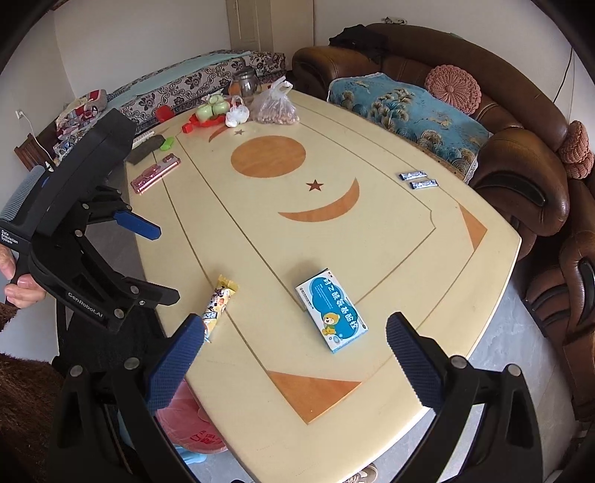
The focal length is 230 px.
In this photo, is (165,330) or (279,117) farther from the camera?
(279,117)

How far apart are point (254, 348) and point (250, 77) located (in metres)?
0.912

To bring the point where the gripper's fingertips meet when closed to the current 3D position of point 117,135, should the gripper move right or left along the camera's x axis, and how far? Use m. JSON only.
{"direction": "left", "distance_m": 0.090}

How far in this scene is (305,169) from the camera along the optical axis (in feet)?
1.707

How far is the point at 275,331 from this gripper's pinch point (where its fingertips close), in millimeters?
216

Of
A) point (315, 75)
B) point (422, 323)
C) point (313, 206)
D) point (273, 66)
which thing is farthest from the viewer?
point (273, 66)

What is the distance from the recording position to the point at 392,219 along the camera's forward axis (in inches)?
16.96

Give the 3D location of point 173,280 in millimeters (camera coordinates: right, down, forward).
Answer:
(-224, 55, 379)

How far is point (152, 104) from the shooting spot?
125.3 cm

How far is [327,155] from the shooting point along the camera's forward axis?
550mm

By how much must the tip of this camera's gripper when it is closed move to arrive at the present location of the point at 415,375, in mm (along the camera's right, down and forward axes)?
(50, 16, -54)

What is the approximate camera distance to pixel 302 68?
124.6cm

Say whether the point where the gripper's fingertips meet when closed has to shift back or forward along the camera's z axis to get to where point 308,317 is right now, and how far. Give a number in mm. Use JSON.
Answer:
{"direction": "forward", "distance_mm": 207}

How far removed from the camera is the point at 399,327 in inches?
3.74

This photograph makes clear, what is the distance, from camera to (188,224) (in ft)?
1.468

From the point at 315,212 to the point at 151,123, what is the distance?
69.85 inches

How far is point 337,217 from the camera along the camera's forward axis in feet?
1.431

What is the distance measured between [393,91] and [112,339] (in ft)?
5.019

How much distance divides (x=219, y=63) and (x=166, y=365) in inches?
81.60

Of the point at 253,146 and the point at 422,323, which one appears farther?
the point at 253,146

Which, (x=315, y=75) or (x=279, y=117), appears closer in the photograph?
(x=279, y=117)

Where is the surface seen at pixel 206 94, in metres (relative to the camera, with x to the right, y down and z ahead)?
(-0.719, -1.290, 1.450)

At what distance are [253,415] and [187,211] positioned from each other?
1.395 ft

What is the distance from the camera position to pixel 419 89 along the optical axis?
3.042ft

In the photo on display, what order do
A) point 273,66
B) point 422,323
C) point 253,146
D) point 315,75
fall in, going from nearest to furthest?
point 422,323 → point 253,146 → point 315,75 → point 273,66

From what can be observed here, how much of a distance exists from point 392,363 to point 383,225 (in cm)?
25.8

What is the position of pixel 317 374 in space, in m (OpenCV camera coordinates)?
(0.032, 0.175, 0.289)
